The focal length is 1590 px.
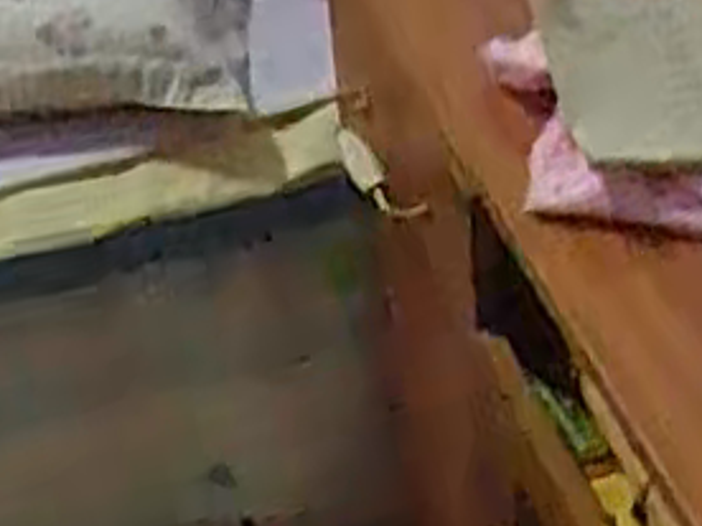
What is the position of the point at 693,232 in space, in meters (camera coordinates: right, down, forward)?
(0.171, -0.015, 0.796)

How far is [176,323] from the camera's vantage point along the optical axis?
1257 millimetres

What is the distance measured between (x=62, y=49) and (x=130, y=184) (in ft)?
0.377

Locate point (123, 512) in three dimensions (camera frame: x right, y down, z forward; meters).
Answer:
(-0.190, 0.208, 1.340)

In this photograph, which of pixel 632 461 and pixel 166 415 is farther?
pixel 166 415

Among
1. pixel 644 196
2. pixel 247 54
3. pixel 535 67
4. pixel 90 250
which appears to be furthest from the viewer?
pixel 247 54

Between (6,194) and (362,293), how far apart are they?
284mm

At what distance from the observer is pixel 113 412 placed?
1289 mm

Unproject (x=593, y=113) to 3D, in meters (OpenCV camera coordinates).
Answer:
(0.128, -0.079, 0.839)

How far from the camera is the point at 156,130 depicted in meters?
1.227

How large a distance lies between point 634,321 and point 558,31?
0.162 metres

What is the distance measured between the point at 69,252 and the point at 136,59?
6.12 inches

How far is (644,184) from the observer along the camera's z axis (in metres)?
0.796

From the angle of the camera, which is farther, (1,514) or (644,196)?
(1,514)

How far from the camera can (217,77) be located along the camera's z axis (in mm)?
1212

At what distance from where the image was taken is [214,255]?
4.054 ft

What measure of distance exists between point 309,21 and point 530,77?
18.35 inches

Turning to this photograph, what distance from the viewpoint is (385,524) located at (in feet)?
4.524

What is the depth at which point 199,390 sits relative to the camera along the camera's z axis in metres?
1.293

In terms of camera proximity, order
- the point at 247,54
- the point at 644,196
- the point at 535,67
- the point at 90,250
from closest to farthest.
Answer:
the point at 644,196 < the point at 535,67 < the point at 90,250 < the point at 247,54

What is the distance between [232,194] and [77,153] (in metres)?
0.123

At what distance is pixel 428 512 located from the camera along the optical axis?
1366mm
